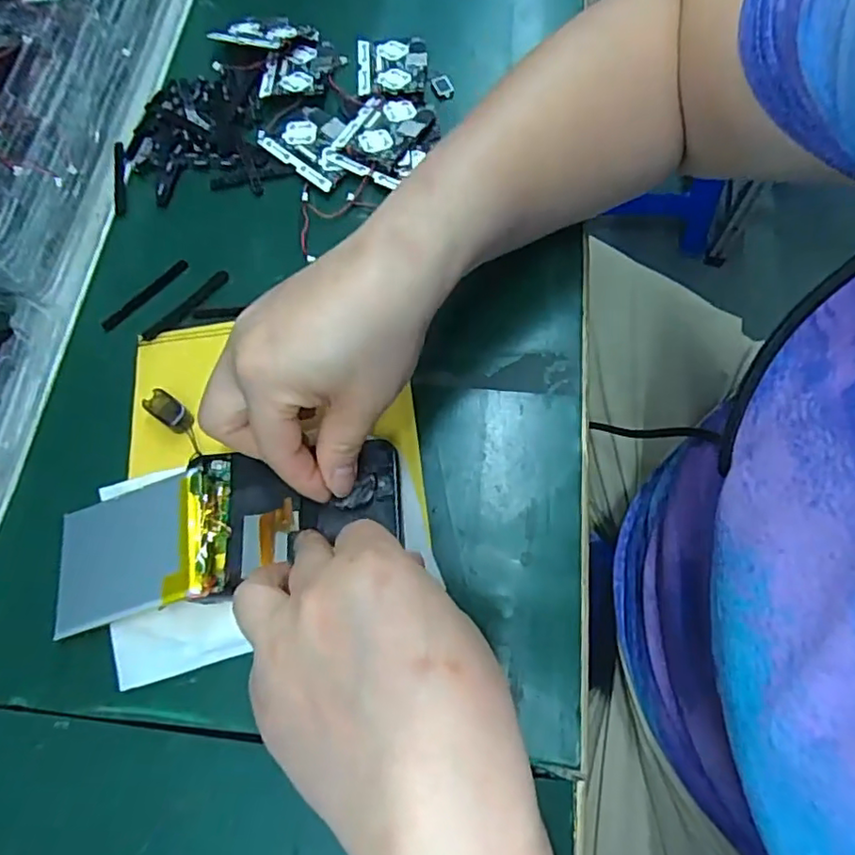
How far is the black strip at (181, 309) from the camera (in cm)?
35.0
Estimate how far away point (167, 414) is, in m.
0.316
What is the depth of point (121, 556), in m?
0.285
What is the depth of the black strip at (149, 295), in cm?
35.9
